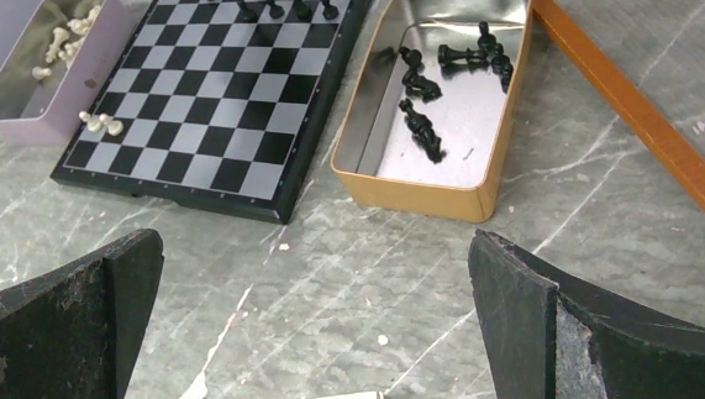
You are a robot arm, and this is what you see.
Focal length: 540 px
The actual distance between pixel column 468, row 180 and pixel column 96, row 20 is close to 460 mm.
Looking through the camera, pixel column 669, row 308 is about 333 mm away.
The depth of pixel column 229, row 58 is 536 mm.
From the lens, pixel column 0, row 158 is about 607 mm away.
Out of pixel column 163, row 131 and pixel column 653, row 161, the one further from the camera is pixel column 163, row 131.
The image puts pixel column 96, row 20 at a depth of 589 mm.
